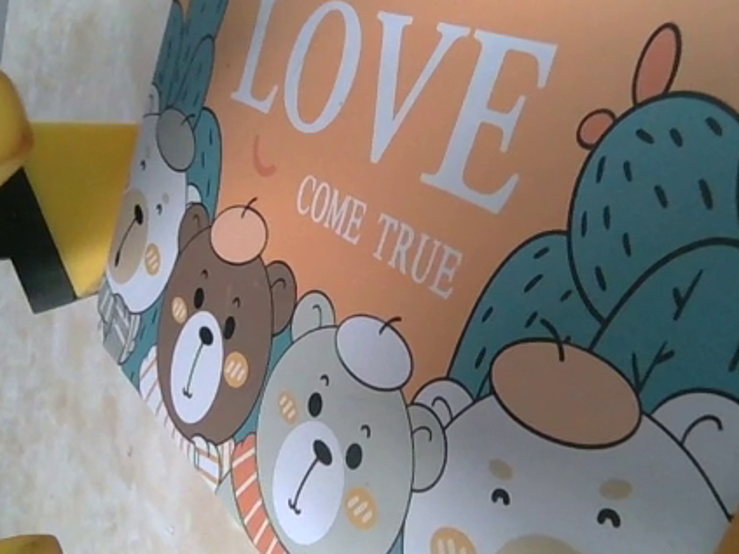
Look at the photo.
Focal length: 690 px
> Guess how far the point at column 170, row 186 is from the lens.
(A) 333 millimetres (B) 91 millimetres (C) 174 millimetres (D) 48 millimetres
(C) 174 millimetres
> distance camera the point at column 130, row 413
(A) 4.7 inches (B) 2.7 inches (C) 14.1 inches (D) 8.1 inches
(C) 14.1 inches
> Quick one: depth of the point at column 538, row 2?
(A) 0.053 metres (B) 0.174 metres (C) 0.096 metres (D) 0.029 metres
(C) 0.096 metres
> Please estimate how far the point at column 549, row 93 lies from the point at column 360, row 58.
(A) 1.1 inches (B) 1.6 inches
(B) 1.6 inches
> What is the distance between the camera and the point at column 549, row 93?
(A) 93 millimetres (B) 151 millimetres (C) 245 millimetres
(A) 93 millimetres
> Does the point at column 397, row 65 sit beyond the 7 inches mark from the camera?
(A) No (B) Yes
(A) No
